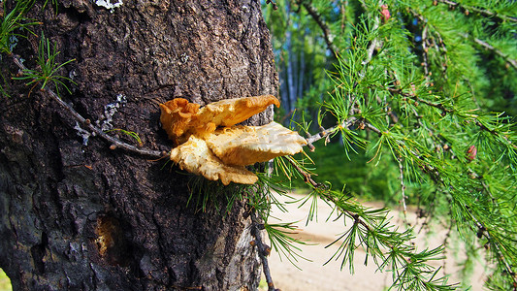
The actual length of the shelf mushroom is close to 14.4 centimeters.
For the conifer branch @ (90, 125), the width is 0.8 centimeters.
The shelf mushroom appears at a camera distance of 41.4 centimeters.
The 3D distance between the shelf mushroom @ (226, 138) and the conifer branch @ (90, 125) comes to 13.9 centimeters.
